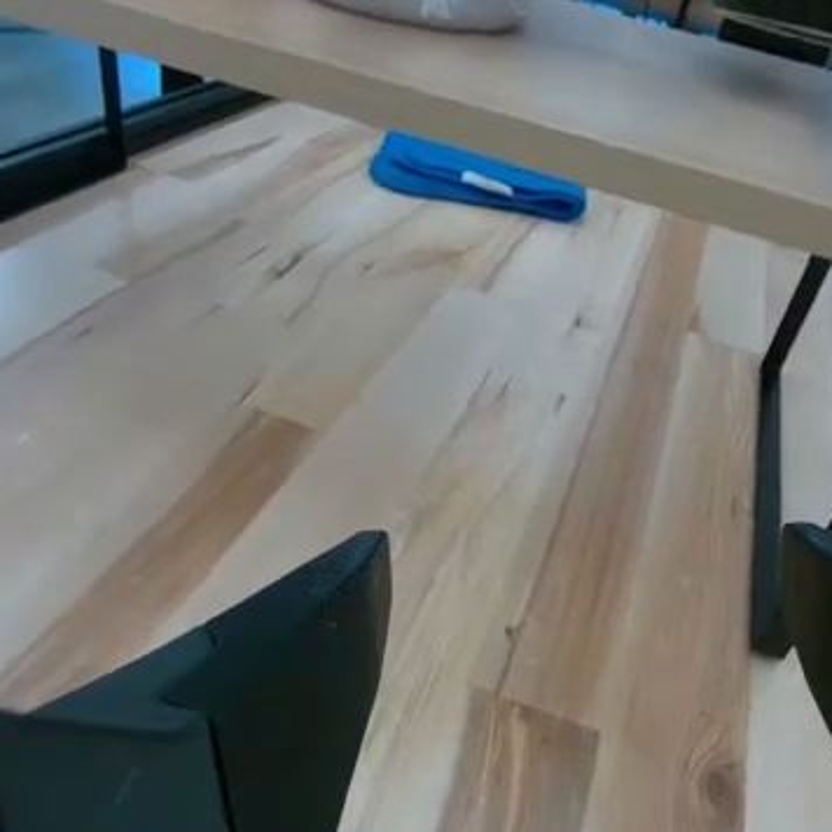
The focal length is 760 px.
> gripper has to go right for the black leg at pixel [809, 283]? Write 1 for yes and 0 for no.
1
> How far ahead of the fingertips is the black leg at pixel [809, 283], measured along the gripper's pointing direction? Answer in a sentence.
Along the gripper's pointing direction, the black leg at pixel [809, 283] lies ahead of the fingertips by 29.4 centimeters.
